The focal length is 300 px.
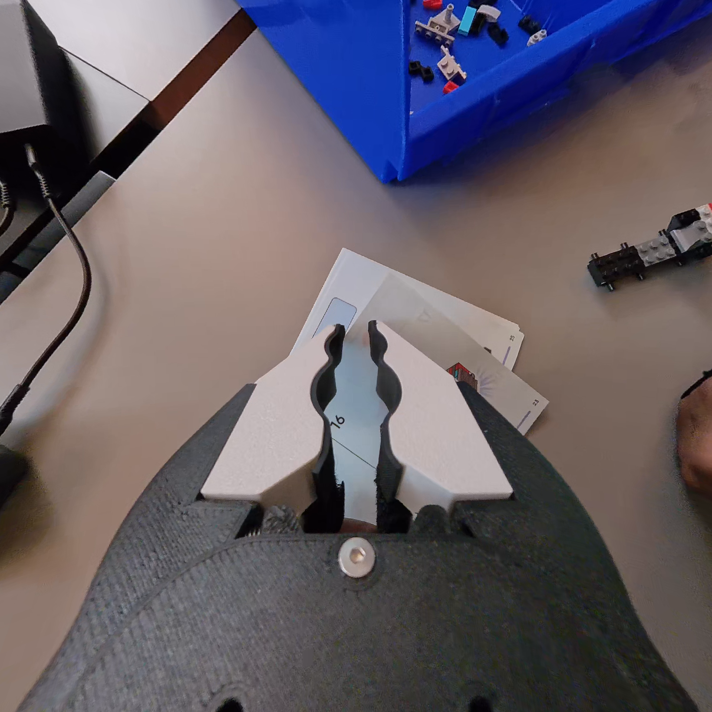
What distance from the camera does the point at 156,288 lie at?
185 millimetres

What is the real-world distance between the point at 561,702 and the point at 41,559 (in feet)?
0.76

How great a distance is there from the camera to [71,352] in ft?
0.57

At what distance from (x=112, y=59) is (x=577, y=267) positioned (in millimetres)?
359

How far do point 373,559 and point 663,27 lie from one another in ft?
1.24

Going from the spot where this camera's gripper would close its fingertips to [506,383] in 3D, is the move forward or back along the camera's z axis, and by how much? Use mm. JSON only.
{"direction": "forward", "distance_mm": 35}

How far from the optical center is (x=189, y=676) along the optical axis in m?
0.04

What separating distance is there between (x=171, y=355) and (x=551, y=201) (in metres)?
0.28

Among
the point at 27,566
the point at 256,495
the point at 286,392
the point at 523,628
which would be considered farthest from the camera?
the point at 27,566

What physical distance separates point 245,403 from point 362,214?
16.4 centimetres

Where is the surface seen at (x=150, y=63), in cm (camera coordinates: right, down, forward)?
(-14.7, -21.0, 21.4)

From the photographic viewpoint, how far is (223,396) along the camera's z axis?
0.18m

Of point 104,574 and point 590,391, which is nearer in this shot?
point 104,574

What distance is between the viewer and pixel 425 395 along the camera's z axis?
90 millimetres

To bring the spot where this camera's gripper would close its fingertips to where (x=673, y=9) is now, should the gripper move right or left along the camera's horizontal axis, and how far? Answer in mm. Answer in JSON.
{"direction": "right", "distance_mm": 205}

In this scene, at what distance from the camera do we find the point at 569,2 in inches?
8.36

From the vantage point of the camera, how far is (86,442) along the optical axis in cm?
16.7

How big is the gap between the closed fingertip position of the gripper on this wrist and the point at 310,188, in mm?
115

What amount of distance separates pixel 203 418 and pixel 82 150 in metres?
0.19

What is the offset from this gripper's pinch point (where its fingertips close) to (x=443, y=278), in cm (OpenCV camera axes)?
(5.8, -3.5, 4.6)

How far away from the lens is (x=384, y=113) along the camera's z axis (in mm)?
152

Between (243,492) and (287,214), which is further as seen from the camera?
(287,214)

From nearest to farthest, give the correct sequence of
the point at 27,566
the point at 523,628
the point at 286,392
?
the point at 523,628 → the point at 286,392 → the point at 27,566

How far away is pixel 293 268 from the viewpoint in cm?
19.3

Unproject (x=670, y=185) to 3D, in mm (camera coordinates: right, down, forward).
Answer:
(232, -126, 221)

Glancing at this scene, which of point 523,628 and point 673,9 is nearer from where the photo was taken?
point 523,628

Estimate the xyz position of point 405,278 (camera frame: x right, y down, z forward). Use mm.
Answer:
(32, -51, 196)
